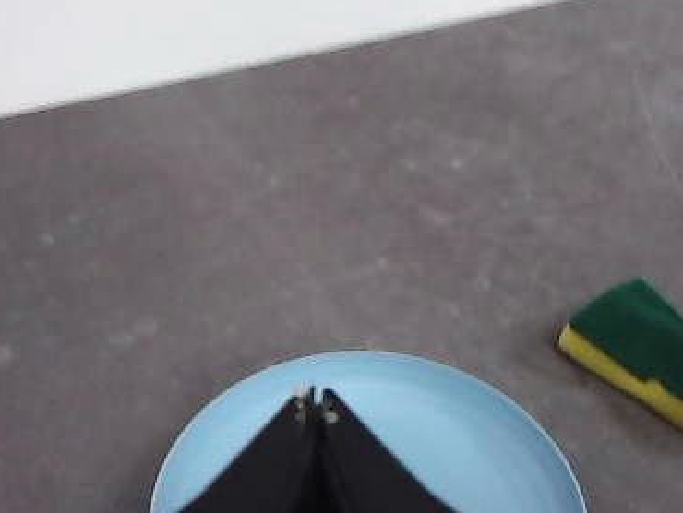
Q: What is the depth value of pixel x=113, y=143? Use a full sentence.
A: From where the picture was taken, pixel x=113, y=143 is about 722mm away.
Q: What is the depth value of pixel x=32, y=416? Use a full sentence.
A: From where the picture was taken, pixel x=32, y=416 is about 463mm away.
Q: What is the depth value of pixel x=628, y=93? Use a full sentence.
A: From where the picture was taken, pixel x=628, y=93 is about 825mm away.
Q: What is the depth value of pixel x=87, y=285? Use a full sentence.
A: From where the picture was taken, pixel x=87, y=285 is about 560mm away.
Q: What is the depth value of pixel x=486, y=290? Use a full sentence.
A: From where the picture was taken, pixel x=486, y=290 is about 566mm away.
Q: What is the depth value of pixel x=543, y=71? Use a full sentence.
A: From where the picture was taken, pixel x=543, y=71 is about 863mm away.
